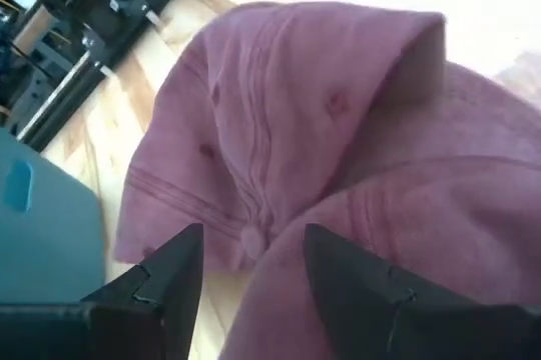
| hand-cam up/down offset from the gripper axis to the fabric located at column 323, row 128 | 3.4 centimetres up. |
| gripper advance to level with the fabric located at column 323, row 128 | 2.0 centimetres. |
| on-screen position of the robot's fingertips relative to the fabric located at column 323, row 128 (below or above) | Below. |
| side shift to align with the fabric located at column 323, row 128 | 2.4 centimetres to the right. |
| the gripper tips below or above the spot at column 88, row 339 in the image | Above. |
